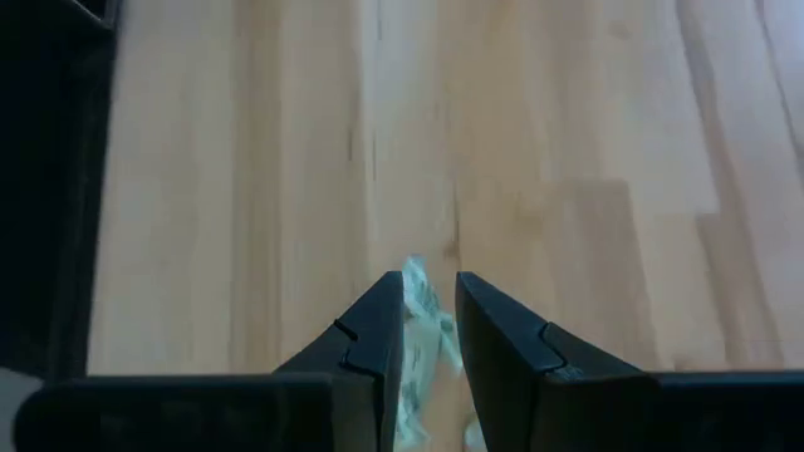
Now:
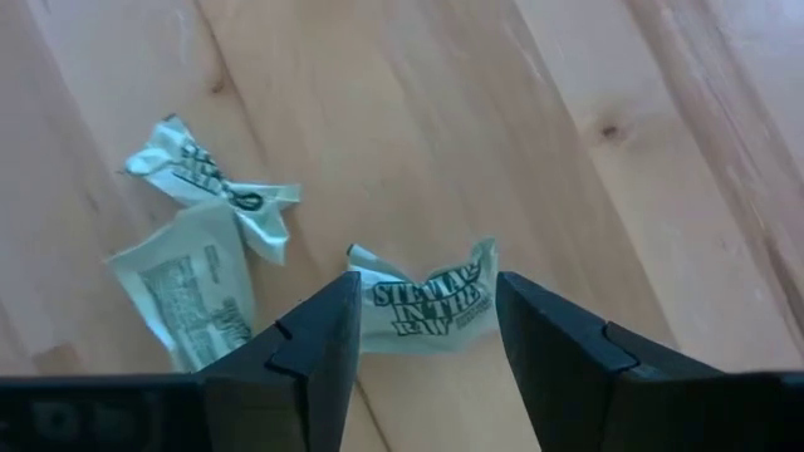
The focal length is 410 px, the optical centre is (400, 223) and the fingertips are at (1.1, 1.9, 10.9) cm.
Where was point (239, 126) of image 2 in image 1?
[453, 278]
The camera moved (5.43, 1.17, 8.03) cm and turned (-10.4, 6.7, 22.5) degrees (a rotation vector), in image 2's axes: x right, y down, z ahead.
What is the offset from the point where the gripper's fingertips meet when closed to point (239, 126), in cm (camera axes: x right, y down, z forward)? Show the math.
Same point in image 1: (453, 278)
Lens distortion: small
Corrected for the turn = (453, 278) rotated by (10.4, -6.7, -22.5) degrees = (408, 190)
Parallax in x = 408 − 239 = 169 px
Pixels from centre = 408 − 400 = 8 px
Depth = (focal length × move right − pixels from centre × move ahead) / parallax = (410 × 5.43 − 8 × 8.03) / 169 = (2226.3 − 64.24) / 169 = 2162.06 / 169 = 12.8 cm
Right of the camera = (x − centre x) × depth / focal length = (239 − 400) × 12.8 / 410 = -5.0 cm
Down from the camera = (y − centre y) × depth / focal length = (126 − 223) × 12.8 / 410 = -3.0 cm
From the fingertips = (right, down, depth) − fingertips = (-5.0, -3.0, 12.8) − (1.1, 1.9, 10.9) = (-6.1, -4.9, 1.9) cm
Between the fingers? no
